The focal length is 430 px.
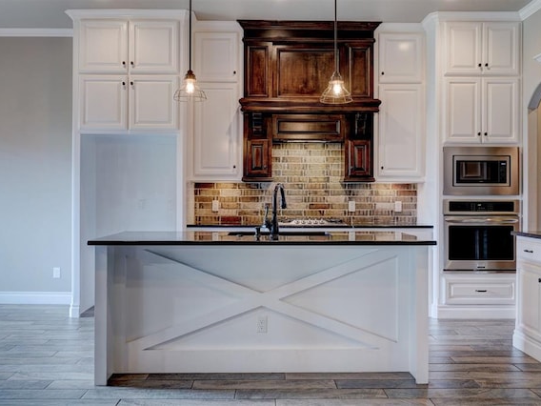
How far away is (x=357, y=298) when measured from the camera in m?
2.94

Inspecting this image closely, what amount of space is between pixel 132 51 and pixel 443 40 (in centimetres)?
326

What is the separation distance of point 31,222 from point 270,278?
3.44 m

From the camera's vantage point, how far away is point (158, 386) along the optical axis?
2771 millimetres

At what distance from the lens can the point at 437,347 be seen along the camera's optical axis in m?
3.57

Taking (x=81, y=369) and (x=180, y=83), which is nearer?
(x=81, y=369)

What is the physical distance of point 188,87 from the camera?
3.18 metres

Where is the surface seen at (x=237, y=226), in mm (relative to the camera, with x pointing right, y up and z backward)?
(-356, -253, -4692)

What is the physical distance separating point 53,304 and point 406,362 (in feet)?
12.9

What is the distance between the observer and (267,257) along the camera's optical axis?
291cm

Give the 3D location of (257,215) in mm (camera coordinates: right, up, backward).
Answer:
(-152, -152, -5129)

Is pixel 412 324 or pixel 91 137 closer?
pixel 412 324

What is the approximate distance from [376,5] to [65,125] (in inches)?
143

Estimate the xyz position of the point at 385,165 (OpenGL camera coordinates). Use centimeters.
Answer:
(129, 42, -485)

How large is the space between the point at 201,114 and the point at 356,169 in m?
1.83

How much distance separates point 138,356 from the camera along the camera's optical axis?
9.66 feet

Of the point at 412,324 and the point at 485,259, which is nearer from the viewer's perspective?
the point at 412,324

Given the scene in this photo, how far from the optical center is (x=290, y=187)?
5144 millimetres

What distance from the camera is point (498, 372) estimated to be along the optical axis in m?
3.04

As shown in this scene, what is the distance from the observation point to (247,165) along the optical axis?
15.7 ft

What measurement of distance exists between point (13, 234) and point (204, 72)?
9.40ft
